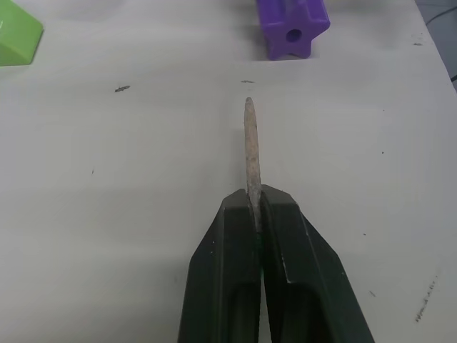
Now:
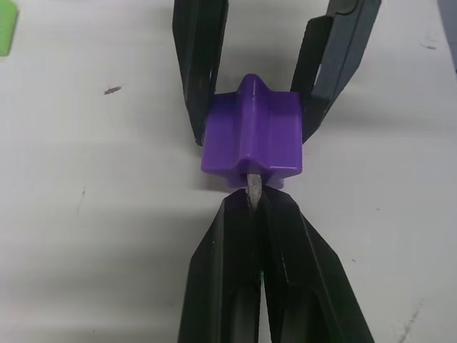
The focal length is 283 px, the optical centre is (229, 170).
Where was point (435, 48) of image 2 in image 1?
[423, 45]
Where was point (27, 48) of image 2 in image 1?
[48, 58]
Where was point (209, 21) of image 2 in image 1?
moved
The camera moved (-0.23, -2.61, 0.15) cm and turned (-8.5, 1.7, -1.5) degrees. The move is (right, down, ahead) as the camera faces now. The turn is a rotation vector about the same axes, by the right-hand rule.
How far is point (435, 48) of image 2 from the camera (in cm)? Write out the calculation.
In image 1: (423, 45)
Lens distortion: small
With the camera's turn undone = (423, 45) rotated by (8.5, -1.7, 1.5) degrees = (430, 0)
Shift in y = 0 - 48 = -48 px
Pixels from centre = 0 - 170 = -170 px
Depth = (focal length * move down - pixels from centre * move ahead) / shift = (283 * (-2.61) - (-170) * 0.15) / (-48) = (-738.63 - (-25.5)) / (-48) = -713.13 / (-48) = 14.9 cm
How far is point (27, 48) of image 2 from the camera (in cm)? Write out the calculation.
In image 1: (48, 58)
Lens distortion: small
With the camera's turn undone = (48, 58) rotated by (8.5, -1.7, 1.5) degrees = (25, -2)
Shift in y = -2 - 48 = -50 px
Pixels from centre = -2 - 170 = -172 px
Depth = (focal length * move down - pixels from centre * move ahead) / shift = (283 * (-2.61) - (-172) * 0.15) / (-50) = (-738.63 - (-25.8)) / (-50) = -712.83 / (-50) = 14.3 cm
